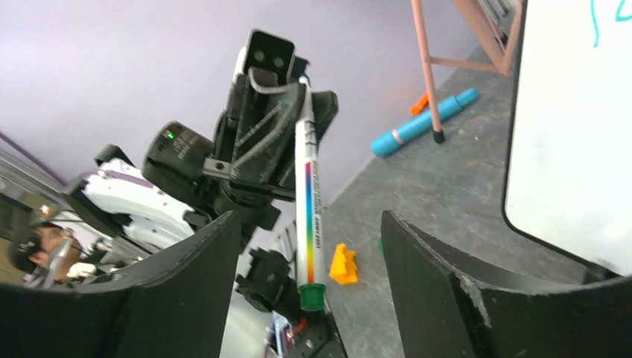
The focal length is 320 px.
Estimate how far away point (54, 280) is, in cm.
62.4
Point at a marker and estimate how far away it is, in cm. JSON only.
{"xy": [310, 265], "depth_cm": 11.6}
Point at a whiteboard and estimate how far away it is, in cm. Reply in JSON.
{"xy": [567, 208], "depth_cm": 30.1}
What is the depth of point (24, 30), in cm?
63.0
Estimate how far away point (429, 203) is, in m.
0.527
